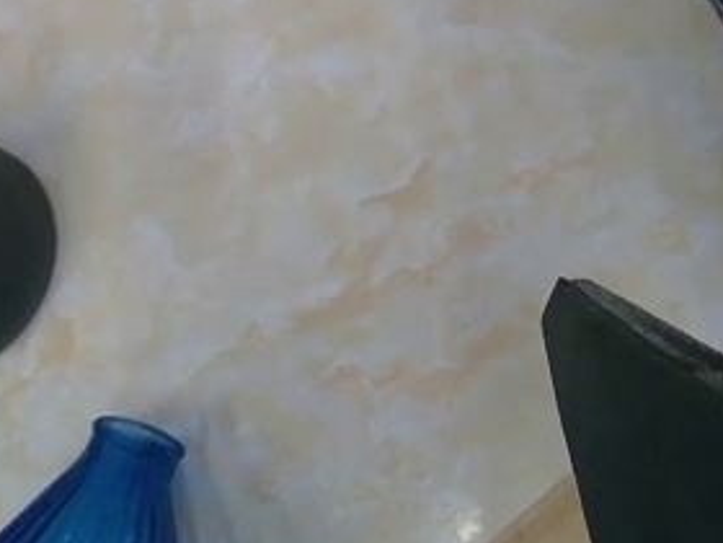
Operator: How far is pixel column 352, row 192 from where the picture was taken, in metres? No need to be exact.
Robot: ~0.34 m
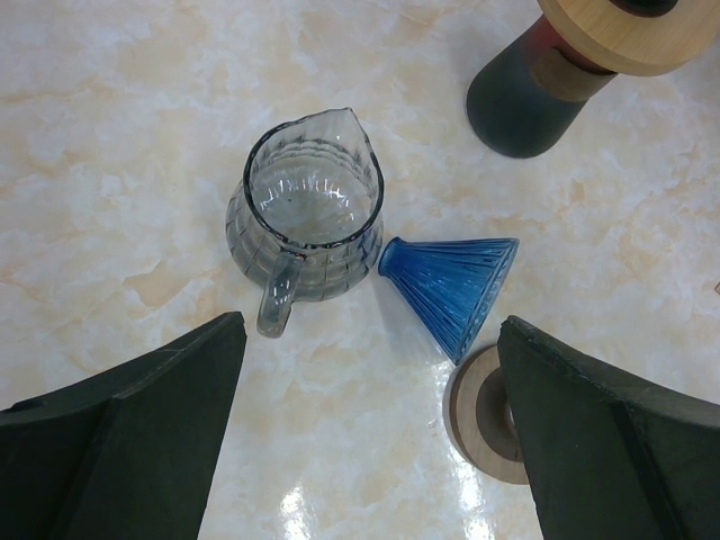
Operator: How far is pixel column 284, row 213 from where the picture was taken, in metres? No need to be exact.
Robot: ~0.33 m
